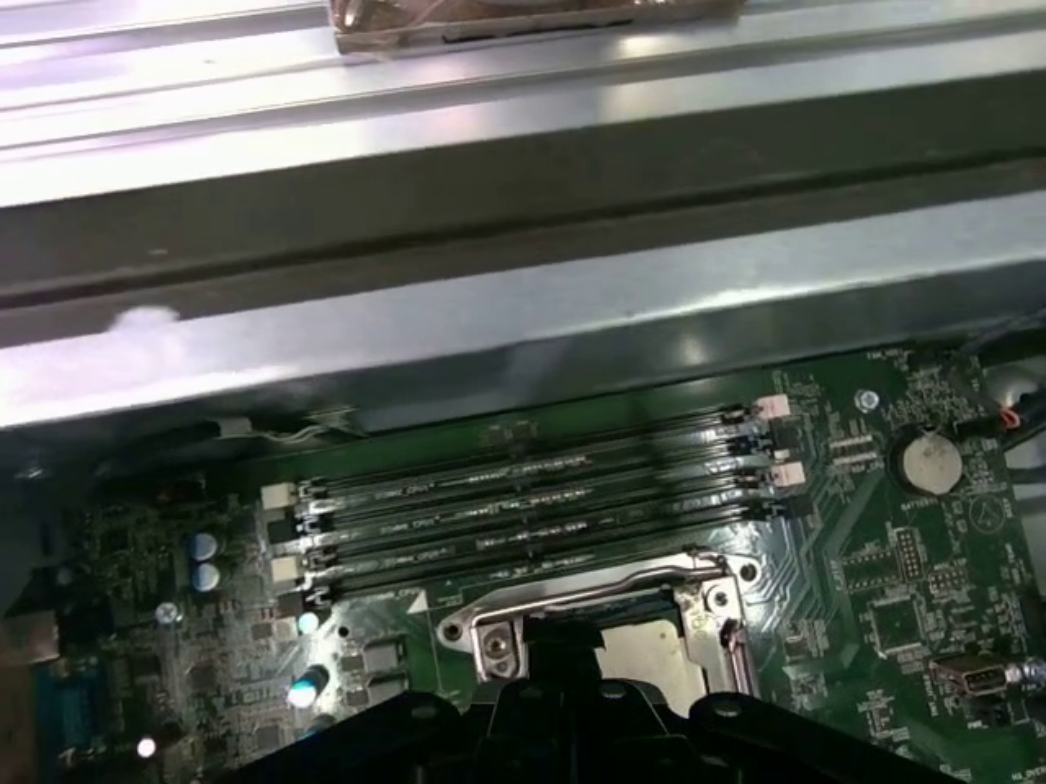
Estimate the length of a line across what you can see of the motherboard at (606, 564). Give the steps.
True span ≈ 30.8 cm
Endpoints: (64, 566), (1030, 564)
Span in the image = √((1030 - 64)² + (566 - 564)²) = 966 px
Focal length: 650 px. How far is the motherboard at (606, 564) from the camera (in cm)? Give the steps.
Depth = focal length × true span / span in the image = 650 × 30.8 / 966 = 20.7 cm
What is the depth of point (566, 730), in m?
0.103
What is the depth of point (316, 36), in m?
0.245
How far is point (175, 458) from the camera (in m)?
0.183
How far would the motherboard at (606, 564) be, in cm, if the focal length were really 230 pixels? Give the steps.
Depth = focal length × true span / span in the image = 230 × 30.8 / 966 = 7.3 cm
